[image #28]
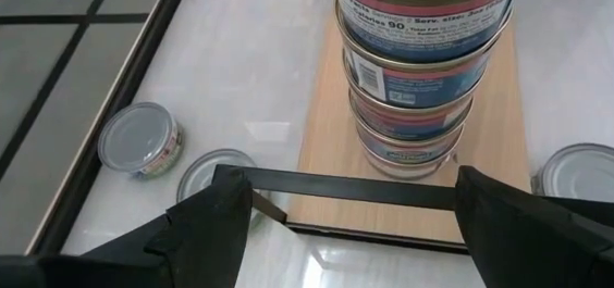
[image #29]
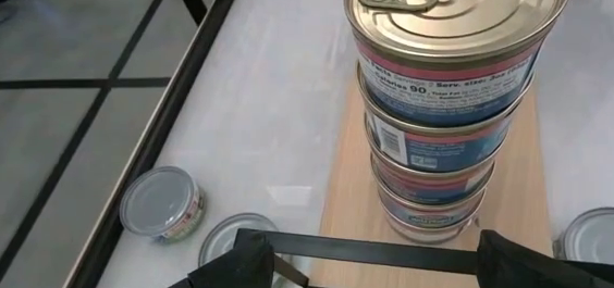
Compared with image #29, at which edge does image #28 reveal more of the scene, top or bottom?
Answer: bottom
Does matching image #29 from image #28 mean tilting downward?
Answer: no
